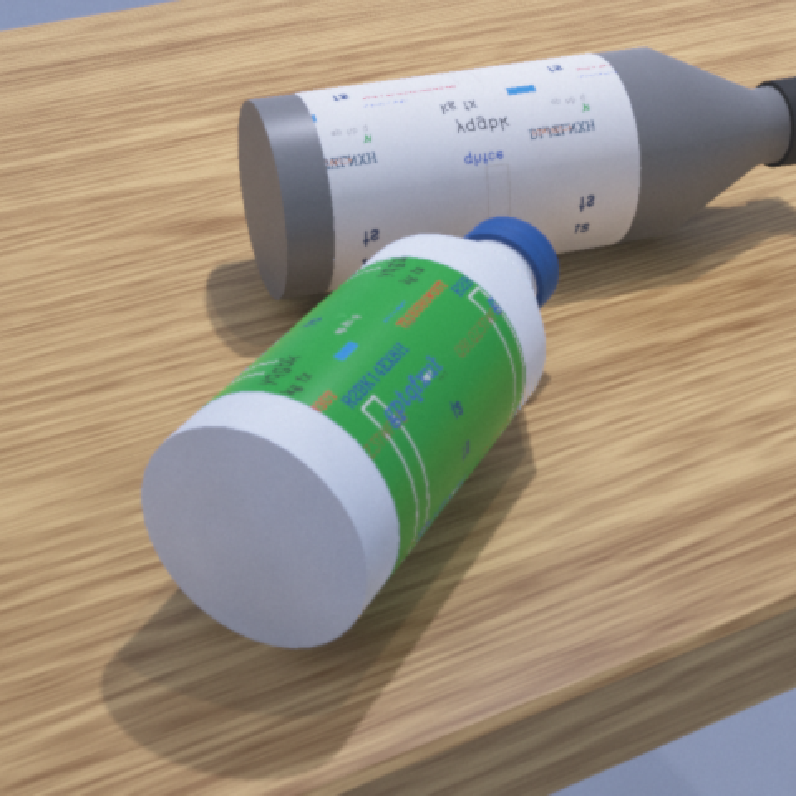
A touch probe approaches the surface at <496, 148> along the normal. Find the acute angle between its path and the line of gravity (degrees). 57
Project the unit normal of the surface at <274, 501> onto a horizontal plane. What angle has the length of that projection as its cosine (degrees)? 0
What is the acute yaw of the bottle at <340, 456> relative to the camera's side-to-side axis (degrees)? 64
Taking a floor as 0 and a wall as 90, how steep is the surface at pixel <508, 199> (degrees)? 87
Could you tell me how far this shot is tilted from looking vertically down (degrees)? 59
